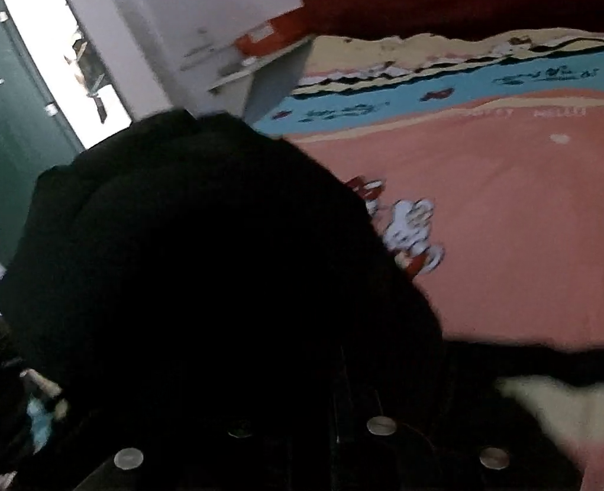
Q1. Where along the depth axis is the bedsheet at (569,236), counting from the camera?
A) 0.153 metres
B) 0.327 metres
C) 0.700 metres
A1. B)

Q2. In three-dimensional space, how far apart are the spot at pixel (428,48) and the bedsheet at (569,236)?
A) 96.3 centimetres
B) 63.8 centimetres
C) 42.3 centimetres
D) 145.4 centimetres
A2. A)

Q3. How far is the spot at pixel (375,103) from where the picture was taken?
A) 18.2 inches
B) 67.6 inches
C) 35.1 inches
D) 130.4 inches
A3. C)

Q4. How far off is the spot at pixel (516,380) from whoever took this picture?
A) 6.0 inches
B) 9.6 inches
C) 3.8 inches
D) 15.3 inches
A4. B)

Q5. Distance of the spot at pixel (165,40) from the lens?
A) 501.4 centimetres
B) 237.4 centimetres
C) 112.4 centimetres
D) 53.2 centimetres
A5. C)

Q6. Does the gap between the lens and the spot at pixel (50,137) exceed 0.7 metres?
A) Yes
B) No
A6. A)

